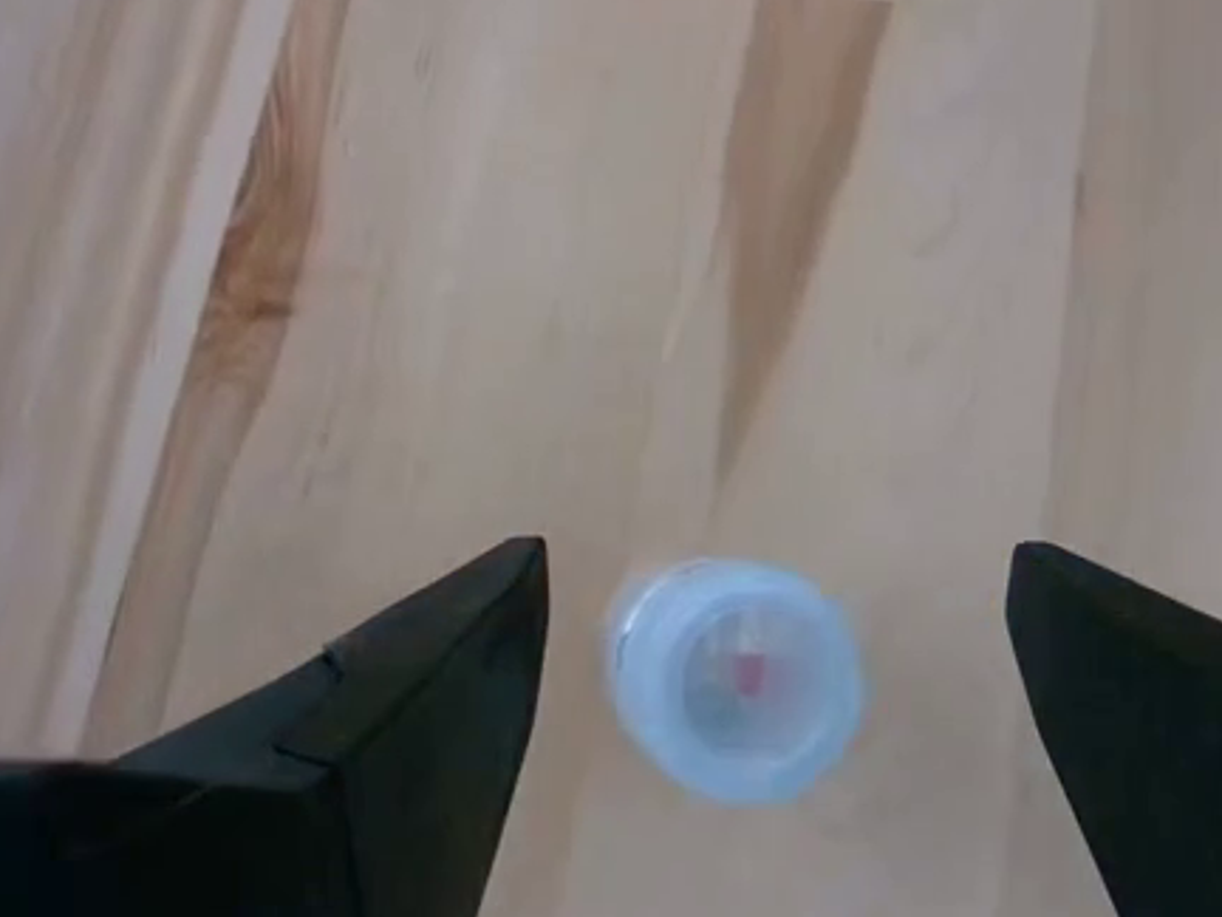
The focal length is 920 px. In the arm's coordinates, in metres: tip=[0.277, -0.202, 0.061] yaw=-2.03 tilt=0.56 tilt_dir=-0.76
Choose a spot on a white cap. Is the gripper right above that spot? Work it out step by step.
White cap: pixel (736, 677)
Spot straight below the gripper: (691, 592)
Offset right in the image ≈ 0.008 m
Offset up in the image ≈ -0.017 m
Image right, in the arm's axes = (cos(yaw), sin(yaw)) = (cos(-2.03), sin(-2.03)) = (-0.443, -0.896)
Image up, in the arm's axes = (-sin(yaw), cos(yaw)) = (0.896, -0.443)
Move = offset right * image right + offset up * image up = 0.008 * (-0.443, -0.896) + (-0.017) * (0.896, -0.443) = (-0.019, 0.000) m
Goal = tip + move = (0.277, -0.202) + (-0.019, 0.000) = (0.258, -0.202) m
Length of the move = sqrt((-0.019)^2 + 0.000^2) = 0.019 m
Lined up (within 0.02 m)? 0.019 < 0.02, so yes
